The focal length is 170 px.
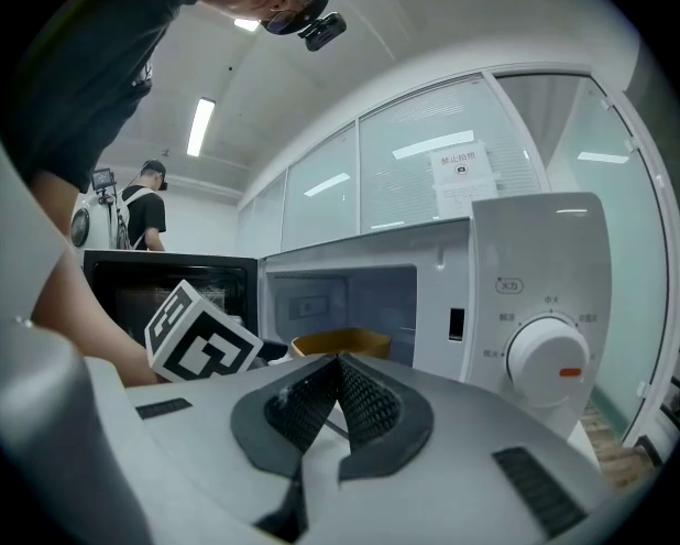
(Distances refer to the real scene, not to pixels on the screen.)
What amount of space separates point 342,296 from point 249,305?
0.27 m

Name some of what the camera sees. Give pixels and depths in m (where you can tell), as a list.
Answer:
- control panel [547, 367]
- container [341, 344]: 0.318 m
- person [146, 226]

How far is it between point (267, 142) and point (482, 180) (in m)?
3.25

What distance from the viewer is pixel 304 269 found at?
22.0cm

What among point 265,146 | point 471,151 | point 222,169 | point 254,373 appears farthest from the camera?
point 222,169

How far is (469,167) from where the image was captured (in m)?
0.65

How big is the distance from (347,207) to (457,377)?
122.0cm

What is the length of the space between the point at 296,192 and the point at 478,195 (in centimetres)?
158.8

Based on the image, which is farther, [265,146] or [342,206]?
[265,146]

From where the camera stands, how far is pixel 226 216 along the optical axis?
2972 mm

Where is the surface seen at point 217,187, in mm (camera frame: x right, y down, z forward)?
(-2330, -1608, 2538)

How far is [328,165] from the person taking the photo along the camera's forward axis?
4.385ft

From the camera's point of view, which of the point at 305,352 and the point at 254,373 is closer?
the point at 254,373

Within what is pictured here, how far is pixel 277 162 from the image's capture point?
2.00m

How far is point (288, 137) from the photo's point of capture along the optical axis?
1881mm

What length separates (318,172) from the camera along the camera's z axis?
4.675ft

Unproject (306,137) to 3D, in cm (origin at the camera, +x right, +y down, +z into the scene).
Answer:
(-38.9, -157.3, 160.0)

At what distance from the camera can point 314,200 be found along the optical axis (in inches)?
56.59
